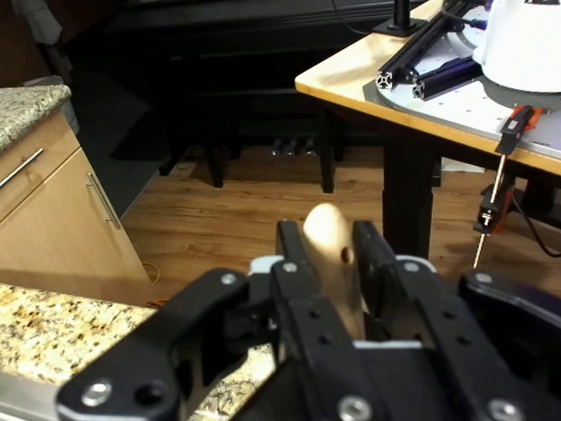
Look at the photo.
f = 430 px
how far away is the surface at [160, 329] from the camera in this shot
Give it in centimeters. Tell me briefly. About 10.0 centimeters.
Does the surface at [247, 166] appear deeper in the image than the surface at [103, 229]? yes
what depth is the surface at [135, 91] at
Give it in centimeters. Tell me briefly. Looks like 289.5 centimeters.
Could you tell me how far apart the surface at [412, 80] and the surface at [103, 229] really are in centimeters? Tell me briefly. Close to 90.5 centimeters.
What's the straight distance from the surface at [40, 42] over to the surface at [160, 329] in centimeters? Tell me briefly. Roughly 347.0 centimeters.
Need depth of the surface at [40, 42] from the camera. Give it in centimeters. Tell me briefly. Depth: 290.1 centimeters.
